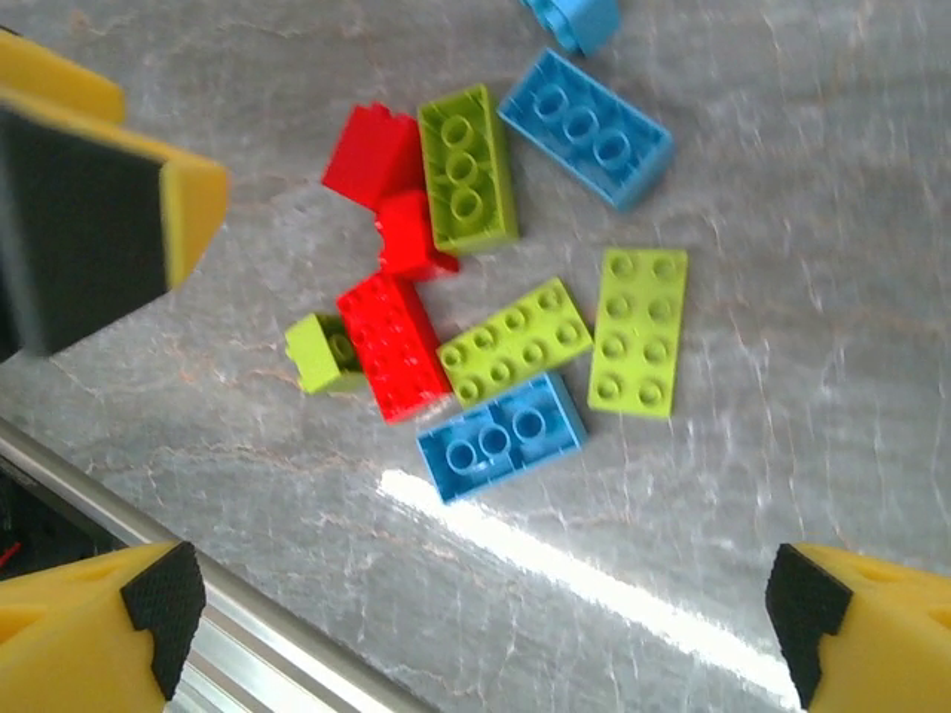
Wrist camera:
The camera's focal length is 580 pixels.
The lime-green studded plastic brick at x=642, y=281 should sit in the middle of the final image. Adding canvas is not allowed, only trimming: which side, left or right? left
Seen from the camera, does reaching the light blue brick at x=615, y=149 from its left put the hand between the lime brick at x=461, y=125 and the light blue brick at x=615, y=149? yes
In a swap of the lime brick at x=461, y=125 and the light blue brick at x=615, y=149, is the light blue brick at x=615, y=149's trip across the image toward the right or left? left
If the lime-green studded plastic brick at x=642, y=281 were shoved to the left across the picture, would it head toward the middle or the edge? the middle
